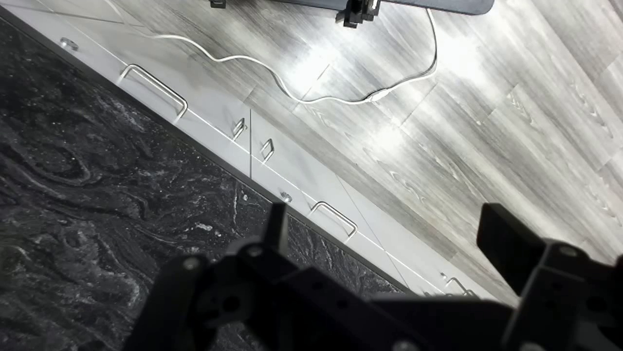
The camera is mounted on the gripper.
* **measured depth of the surface at (335, 34):** 1009mm
* **range to the surface at (266, 263):** 110mm
* **camera depth of the surface at (313, 32):** 995mm
* **the surface at (467, 98) depth:** 1201mm
* **foreground pick, the surface at (113, 309) vs the surface at (564, 192):** the surface at (113, 309)
* **the surface at (602, 165) z-depth:** 1389mm
